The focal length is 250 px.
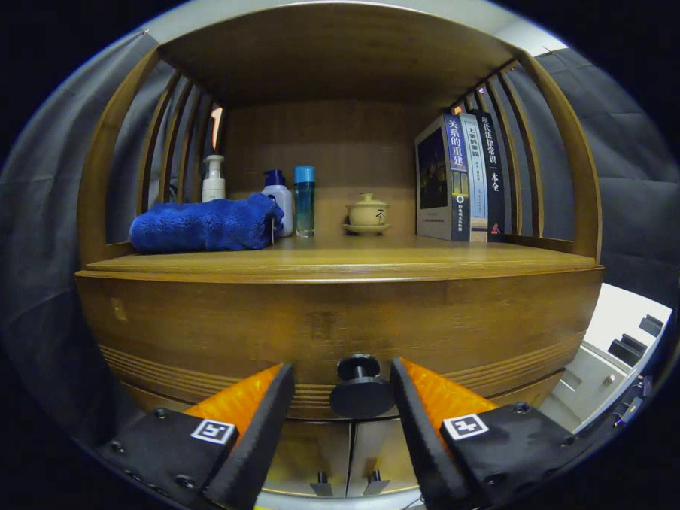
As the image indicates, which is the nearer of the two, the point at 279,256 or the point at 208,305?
the point at 208,305

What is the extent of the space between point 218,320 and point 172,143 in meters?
0.34

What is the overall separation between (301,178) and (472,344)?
389 millimetres

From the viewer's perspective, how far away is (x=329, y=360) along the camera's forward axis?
0.15m

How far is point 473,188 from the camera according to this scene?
0.33 meters

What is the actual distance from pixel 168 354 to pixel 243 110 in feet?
1.96

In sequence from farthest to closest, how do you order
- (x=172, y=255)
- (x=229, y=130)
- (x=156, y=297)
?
1. (x=229, y=130)
2. (x=172, y=255)
3. (x=156, y=297)

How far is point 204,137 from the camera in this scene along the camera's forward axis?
1.245 feet

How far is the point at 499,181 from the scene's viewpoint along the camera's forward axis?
0.33 m

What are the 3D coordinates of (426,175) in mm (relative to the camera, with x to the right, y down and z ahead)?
(167, -178, 434)

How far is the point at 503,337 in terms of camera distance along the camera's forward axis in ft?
0.51

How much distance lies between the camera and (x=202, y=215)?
0.22 metres

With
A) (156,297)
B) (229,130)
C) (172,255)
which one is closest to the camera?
(156,297)

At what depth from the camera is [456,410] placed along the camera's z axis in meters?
0.08

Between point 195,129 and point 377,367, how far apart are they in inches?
19.59

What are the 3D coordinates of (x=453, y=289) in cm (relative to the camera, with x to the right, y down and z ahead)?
(7.7, 2.6, 15.2)

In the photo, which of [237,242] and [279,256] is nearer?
[279,256]

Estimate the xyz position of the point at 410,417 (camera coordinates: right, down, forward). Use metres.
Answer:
(0.031, 0.081, 0.081)

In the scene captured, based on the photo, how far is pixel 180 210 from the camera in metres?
0.22

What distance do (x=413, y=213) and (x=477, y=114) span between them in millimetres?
285

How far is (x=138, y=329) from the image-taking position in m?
0.15

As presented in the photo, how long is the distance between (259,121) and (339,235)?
1.213 ft

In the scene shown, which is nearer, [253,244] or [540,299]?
[540,299]
